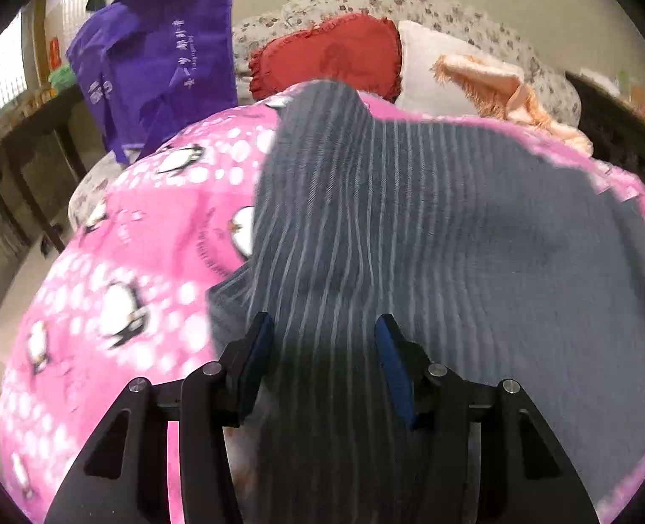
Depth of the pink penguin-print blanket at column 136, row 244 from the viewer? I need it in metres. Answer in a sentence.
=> The camera sees the pink penguin-print blanket at column 136, row 244 at a depth of 0.165 m.
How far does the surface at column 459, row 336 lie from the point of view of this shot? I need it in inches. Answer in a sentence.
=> From where the picture was taken, the surface at column 459, row 336 is about 4.4 in away.
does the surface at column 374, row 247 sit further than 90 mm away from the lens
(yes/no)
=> Yes
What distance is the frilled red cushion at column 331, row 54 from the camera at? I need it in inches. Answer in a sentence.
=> The frilled red cushion at column 331, row 54 is at a depth of 19.9 in.
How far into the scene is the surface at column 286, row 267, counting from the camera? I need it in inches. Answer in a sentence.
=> The range from the camera to the surface at column 286, row 267 is 4.9 in.
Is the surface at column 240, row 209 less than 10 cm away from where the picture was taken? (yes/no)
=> No
